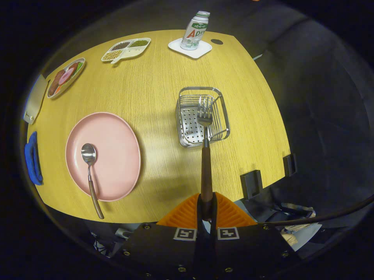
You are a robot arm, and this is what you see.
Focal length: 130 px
point <122, 84> vs point <239, 218> farther - point <122, 84>
depth of the plate at <112, 143> - 24 centimetres
the plate at <112, 143> ↔ point <130, 153> distance - 5 centimetres
point <161, 67>–point <122, 84> distance - 13 centimetres
point <176, 66> distance to camera - 31 centimetres
point <161, 67> camera distance - 30 centimetres
nearer the camera, point <281, 144> or point <312, 149> - point <281, 144>
